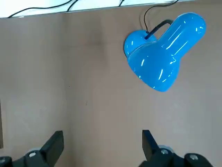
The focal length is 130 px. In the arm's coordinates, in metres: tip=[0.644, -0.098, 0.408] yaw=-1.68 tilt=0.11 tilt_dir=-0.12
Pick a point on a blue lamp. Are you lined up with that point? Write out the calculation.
Blue lamp: at (163, 59)
Going straight down, the gripper lands at: (109, 96)
Offset right in the picture ≈ 0.097 m
Offset up in the picture ≈ 0.096 m
Picture right, in the arm's axes = (cos(yaw), sin(yaw)) = (cos(-1.68), sin(-1.68)) = (-0.109, -0.994)
Picture up, in the arm's axes = (-sin(yaw), cos(yaw)) = (0.994, -0.109)
Move = offset right · picture right + offset up · picture up = 0.097 · (-0.109, -0.994) + 0.096 · (0.994, -0.109) = (0.085, -0.107) m
Target = tip + move = (0.644, -0.098) + (0.085, -0.107) = (0.729, -0.205) m
Distance to move = √(0.085² + (-0.107)²) = 0.137 m
Lined up (within 0.02 m)? 0.137 ≥ 0.02, so no
